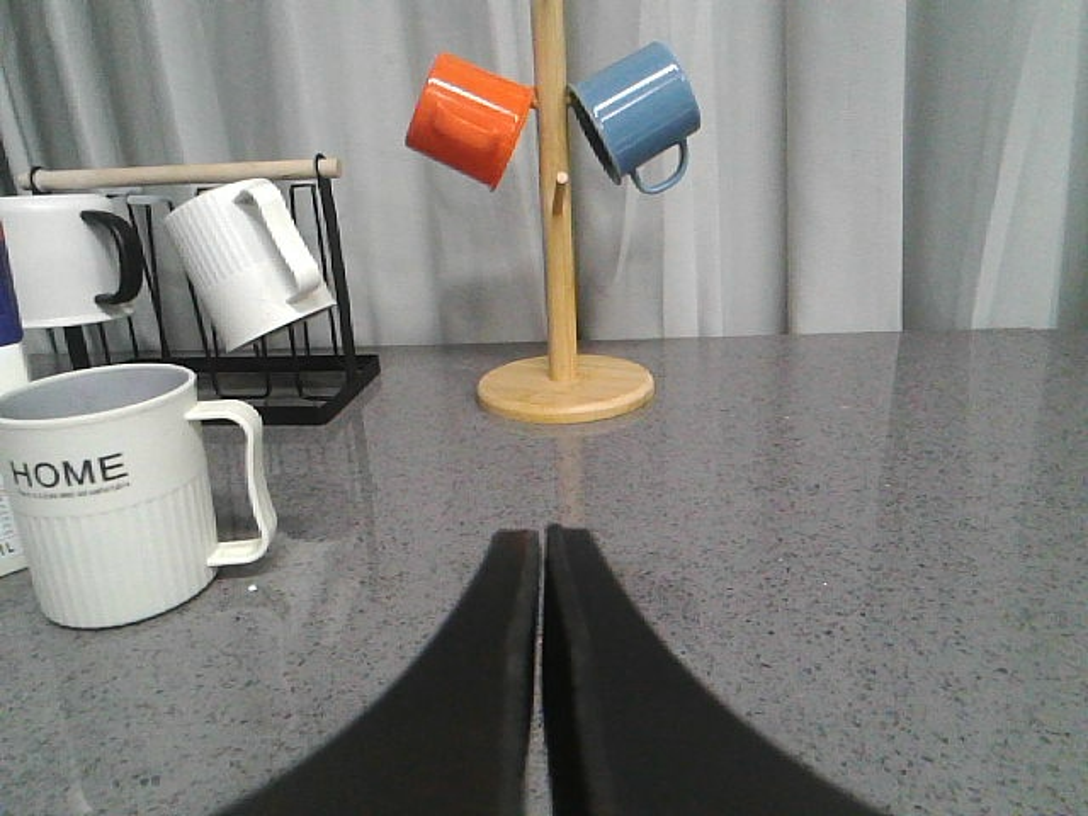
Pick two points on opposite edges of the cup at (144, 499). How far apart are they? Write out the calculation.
Real size ≈ 12.1 cm
Endpoints: (111, 366), (171, 607)
Size in the image = sqrt((171 - 111)^2 + (607 - 366)^2) = 248 px
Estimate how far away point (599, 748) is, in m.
0.07
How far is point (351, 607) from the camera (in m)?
0.36
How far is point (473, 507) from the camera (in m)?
0.45
